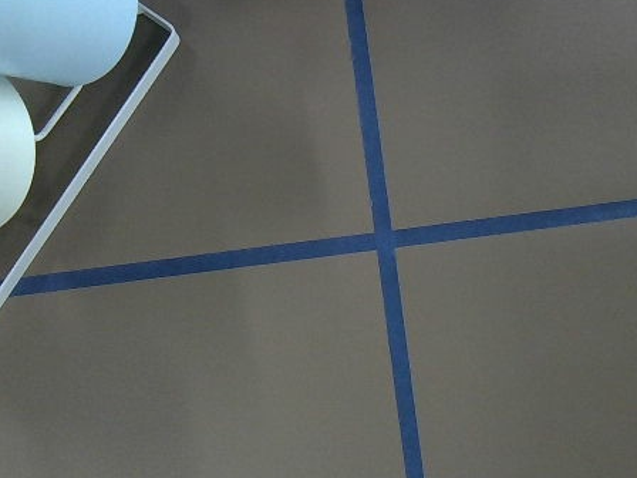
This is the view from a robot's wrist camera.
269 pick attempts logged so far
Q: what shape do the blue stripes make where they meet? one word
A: Cross
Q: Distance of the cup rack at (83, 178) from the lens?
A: 0.365 m.
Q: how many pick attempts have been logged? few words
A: 269 pick attempts
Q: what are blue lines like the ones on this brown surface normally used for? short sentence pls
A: They're normally used to mark out areas or positions on a surface.
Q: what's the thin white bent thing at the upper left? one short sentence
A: It looks like part of a white wire frame or rack.
